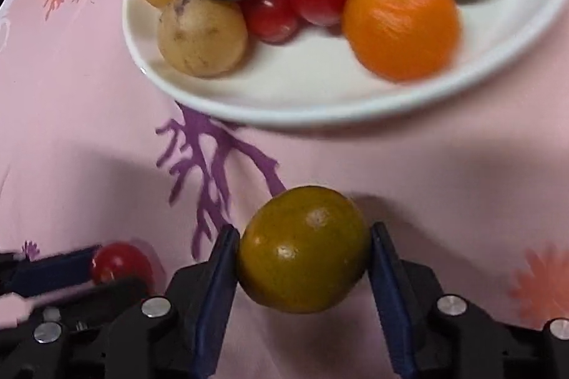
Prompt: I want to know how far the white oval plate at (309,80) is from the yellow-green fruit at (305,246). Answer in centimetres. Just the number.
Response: 8.6

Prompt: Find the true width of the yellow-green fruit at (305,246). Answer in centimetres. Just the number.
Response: 3.7

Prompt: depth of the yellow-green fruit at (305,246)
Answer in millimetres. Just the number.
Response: 100

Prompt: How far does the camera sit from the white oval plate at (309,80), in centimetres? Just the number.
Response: 16.7

